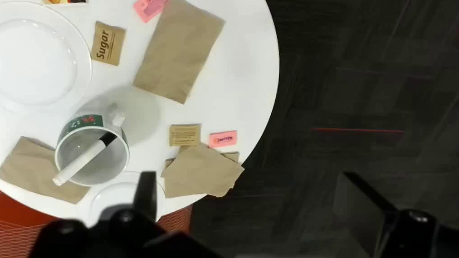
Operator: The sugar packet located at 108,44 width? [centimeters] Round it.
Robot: roughly 5 centimeters
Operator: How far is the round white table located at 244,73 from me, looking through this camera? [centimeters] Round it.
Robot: It's roughly 63 centimeters from the lens.
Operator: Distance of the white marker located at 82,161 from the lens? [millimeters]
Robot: Its depth is about 570 millimeters.
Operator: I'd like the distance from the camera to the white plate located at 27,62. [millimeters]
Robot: Somewhere near 537 millimeters.
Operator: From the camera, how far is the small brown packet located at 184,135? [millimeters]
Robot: The depth is 677 millimeters.
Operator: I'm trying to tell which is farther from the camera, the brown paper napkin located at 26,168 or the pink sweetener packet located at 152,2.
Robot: The brown paper napkin sits farther back.
